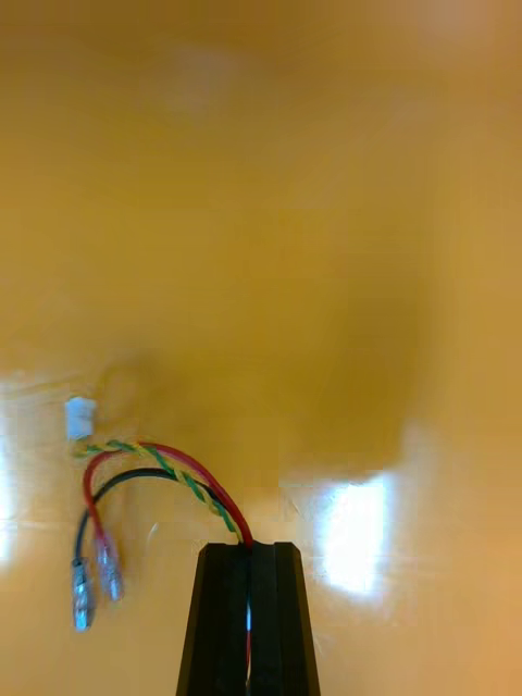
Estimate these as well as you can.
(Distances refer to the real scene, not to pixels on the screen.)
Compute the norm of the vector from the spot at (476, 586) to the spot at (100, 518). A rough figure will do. Around 5 inches.
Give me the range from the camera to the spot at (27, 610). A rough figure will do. It's 6 inches away.
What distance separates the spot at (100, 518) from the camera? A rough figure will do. 5 inches.
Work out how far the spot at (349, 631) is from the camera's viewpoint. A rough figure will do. Estimated at 6 inches.
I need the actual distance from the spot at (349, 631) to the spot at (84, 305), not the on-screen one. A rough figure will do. Approximately 5 inches.
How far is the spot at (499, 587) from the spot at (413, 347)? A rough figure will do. 3 inches or so.
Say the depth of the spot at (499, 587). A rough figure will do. About 5 inches from the camera.
